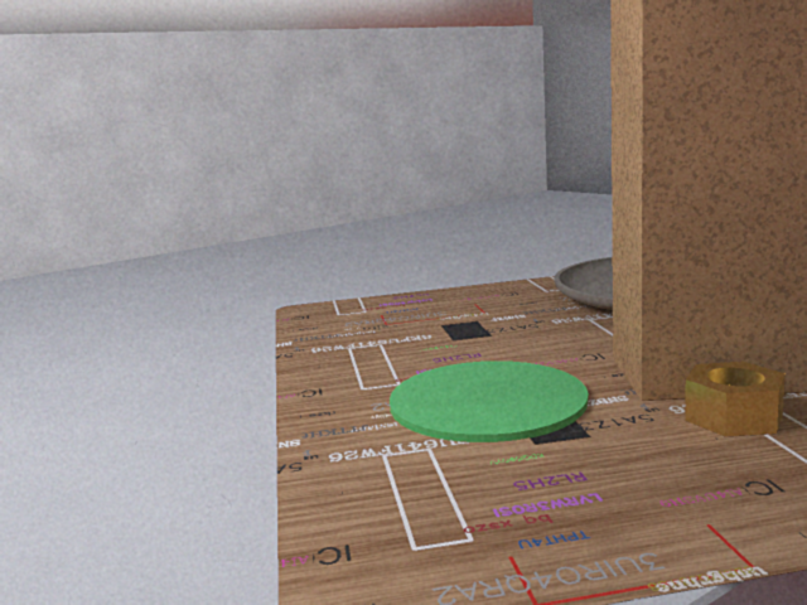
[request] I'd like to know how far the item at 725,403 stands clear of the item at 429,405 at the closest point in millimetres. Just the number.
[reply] 46
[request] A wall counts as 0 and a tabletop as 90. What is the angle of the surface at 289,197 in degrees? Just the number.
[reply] 0
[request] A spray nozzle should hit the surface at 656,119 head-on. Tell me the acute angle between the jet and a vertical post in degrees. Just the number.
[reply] 90
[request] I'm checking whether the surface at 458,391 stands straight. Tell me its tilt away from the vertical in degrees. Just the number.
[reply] 90
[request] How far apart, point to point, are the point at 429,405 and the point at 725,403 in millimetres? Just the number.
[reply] 137
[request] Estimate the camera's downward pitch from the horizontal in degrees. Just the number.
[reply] 14
